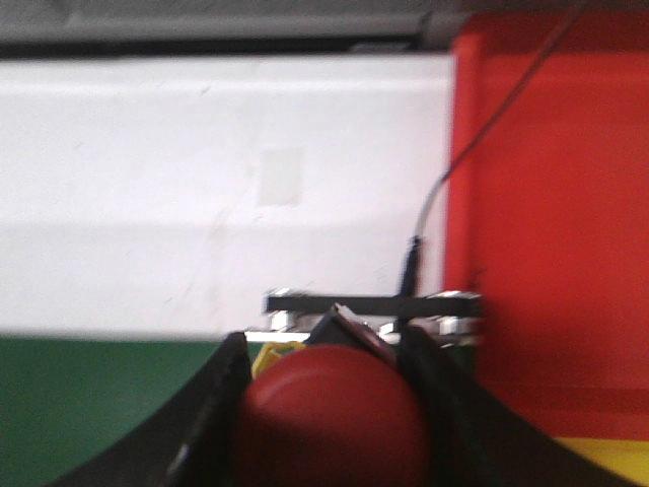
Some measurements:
Q: What depth does the camera see pixel 336,127 at?
(A) 0.348 m (B) 0.180 m (C) 0.093 m (D) 0.673 m
A: A
Q: What depth does the camera see pixel 248,392 at?
(A) 0.060 m (B) 0.092 m
A: B
Q: What depth does the camera see pixel 171,248 at?
(A) 0.776 m (B) 0.344 m (C) 1.167 m (D) 0.516 m
A: B
Q: What depth does the camera see pixel 351,205 at?
(A) 0.336 m (B) 0.154 m
A: A
Q: What depth does the camera see pixel 495,381 at?
(A) 0.925 m (B) 1.627 m (C) 0.299 m (D) 0.526 m
A: C
Q: What depth does the camera see pixel 326,450 at?
(A) 0.280 m (B) 0.083 m (C) 0.153 m
A: B
Q: Estimate depth: pixel 642,287.
(A) 0.303 m (B) 0.179 m
A: A
